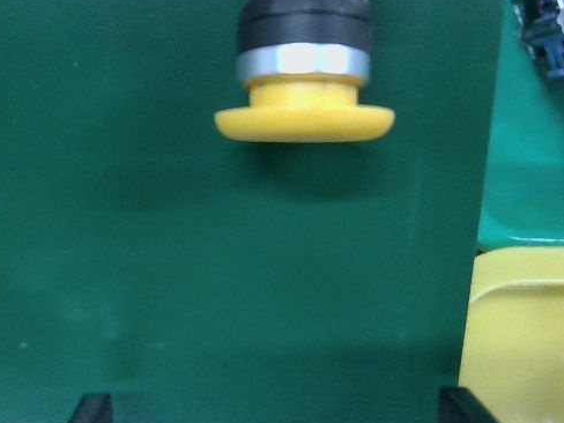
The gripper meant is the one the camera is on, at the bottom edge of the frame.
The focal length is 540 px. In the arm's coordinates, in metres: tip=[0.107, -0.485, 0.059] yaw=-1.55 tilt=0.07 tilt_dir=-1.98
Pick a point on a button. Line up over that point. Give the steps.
Button: pixel (305, 59)
Spot straight below the gripper: (271, 402)
Offset right in the picture ~ 0.003 m
Offset up in the picture ~ 0.094 m
Picture right, in the arm's axes = (cos(yaw), sin(yaw)) = (cos(-1.55), sin(-1.55)) = (0.021, -1.000)
Picture up, in the arm's axes = (-sin(yaw), cos(yaw)) = (1.000, 0.021)
Move = offset right * picture right + offset up * picture up = 0.003 * (0.021, -1.000) + 0.094 * (1.000, 0.021) = (0.094, -0.001) m
New position = tip + move = (0.107, -0.485) + (0.094, -0.001) = (0.201, -0.486) m
Length of the move = sqrt(0.094**2 + (-0.001)**2) = 0.094 m
Already lined up (within 0.02 m)? 0.094 >= 0.02, so no
